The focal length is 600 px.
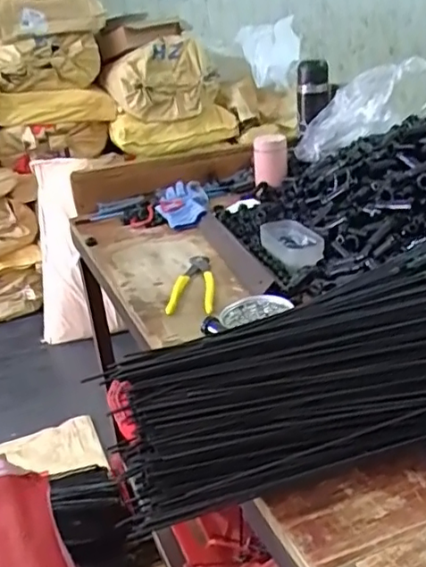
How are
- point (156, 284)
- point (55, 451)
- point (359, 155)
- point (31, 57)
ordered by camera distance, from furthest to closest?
point (31, 57)
point (55, 451)
point (359, 155)
point (156, 284)

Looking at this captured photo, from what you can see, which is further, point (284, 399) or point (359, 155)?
point (359, 155)

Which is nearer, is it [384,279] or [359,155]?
[384,279]

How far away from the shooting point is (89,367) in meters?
1.844

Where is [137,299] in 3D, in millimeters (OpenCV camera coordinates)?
(-101, 22, 812)

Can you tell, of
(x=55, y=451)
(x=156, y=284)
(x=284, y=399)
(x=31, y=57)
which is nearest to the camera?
(x=284, y=399)

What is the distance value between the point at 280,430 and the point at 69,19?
193.4cm

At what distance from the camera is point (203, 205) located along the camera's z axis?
1.107 metres

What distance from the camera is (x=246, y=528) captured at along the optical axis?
1253mm

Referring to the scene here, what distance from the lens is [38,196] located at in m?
2.139

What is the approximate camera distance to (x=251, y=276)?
2.770 ft

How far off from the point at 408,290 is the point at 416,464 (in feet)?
0.498

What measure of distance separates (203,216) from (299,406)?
2.013 feet

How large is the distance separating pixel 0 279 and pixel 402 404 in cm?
201.6

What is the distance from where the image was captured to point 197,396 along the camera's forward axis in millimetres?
488

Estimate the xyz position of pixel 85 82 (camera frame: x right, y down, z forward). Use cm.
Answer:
(-48.8, -76.9, 230.2)

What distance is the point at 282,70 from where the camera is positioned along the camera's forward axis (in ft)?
6.894

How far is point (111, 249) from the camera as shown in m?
0.979

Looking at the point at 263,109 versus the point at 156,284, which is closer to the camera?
the point at 156,284

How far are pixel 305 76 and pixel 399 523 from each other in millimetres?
923

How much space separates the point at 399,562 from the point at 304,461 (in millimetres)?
96

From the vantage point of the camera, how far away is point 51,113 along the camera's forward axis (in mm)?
2129

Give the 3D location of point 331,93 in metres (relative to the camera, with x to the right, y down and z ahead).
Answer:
(0.230, -0.369, 1.164)
